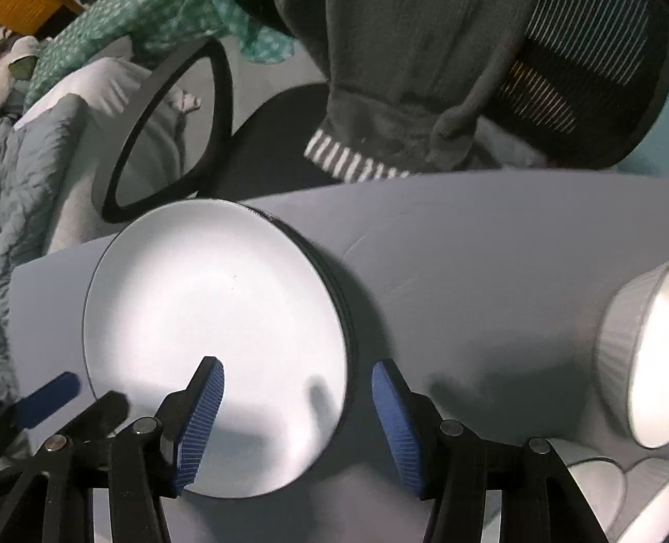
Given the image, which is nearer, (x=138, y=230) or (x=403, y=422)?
(x=403, y=422)

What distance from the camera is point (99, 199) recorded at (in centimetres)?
31.6

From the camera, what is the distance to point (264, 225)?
0.147 metres

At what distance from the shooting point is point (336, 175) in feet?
1.331

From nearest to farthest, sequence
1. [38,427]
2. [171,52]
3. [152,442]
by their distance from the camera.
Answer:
[152,442]
[38,427]
[171,52]

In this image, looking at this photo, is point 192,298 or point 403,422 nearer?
point 403,422

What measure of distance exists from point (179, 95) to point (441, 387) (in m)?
1.240

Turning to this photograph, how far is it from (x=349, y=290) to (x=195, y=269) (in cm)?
9.5

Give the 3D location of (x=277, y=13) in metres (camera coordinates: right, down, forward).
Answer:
(-0.054, -0.305, 0.278)

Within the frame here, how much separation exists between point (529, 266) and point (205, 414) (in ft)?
0.604

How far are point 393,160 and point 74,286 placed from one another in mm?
392

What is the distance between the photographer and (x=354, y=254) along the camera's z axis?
0.612 feet

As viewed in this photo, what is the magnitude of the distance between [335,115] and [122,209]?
1.023 feet

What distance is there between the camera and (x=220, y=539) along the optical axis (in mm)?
195

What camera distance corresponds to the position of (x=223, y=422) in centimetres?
17.9

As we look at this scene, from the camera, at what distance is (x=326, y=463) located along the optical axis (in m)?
0.183

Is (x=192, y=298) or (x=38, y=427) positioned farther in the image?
(x=38, y=427)

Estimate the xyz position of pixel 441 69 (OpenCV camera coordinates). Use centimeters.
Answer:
(11.7, -20.8, 26.9)

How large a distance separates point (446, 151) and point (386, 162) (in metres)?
0.078

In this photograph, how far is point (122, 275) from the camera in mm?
171

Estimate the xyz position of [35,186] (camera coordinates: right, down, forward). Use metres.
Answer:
(-0.695, -0.220, 0.484)

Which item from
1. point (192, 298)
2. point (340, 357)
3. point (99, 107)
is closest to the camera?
point (340, 357)

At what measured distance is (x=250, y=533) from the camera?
19.0 centimetres
